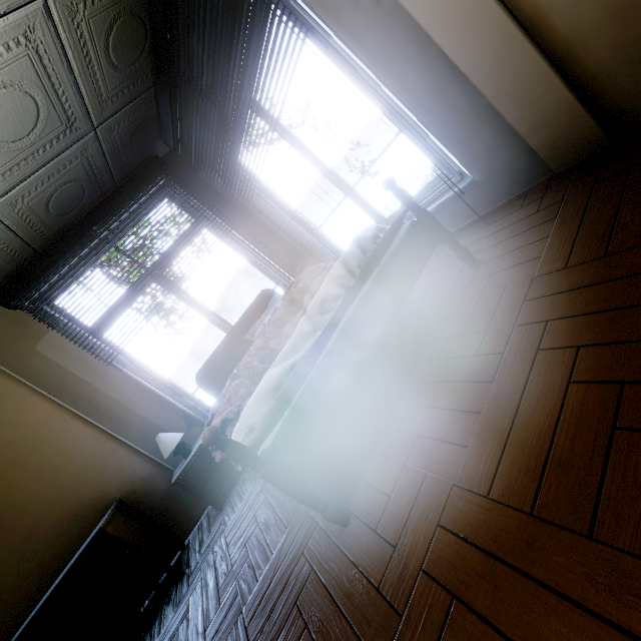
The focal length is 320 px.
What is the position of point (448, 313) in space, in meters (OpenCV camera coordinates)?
(0.76, -0.04, 1.91)

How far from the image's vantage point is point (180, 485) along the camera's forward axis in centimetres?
284

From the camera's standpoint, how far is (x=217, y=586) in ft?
6.83

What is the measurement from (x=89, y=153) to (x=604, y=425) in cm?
377

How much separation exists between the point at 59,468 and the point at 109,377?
35.1 inches

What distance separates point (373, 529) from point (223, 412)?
120 centimetres

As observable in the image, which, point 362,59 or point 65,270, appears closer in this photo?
point 362,59

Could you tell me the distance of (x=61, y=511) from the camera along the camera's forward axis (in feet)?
9.61

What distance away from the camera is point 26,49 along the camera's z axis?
1.82 meters

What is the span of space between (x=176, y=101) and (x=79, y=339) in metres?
2.39

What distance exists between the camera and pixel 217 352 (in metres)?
3.59

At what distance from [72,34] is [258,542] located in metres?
3.36

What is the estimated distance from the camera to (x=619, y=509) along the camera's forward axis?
74 cm

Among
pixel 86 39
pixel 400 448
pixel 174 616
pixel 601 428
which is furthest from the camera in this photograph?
pixel 174 616

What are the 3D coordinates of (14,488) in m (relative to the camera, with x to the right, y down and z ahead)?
(-2.71, 1.49, 2.84)

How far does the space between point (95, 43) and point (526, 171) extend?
2952 mm

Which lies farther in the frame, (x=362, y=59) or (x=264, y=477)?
(x=362, y=59)

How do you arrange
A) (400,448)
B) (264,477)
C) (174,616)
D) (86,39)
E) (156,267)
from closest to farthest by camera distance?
(264,477) < (400,448) < (86,39) < (174,616) < (156,267)

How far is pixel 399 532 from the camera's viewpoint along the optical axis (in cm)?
120

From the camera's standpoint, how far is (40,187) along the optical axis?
2559mm

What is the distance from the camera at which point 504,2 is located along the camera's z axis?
1.49 m

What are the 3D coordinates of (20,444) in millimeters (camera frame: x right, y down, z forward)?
(-2720, 1122, 2906)

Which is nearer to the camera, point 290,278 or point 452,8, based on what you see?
point 452,8
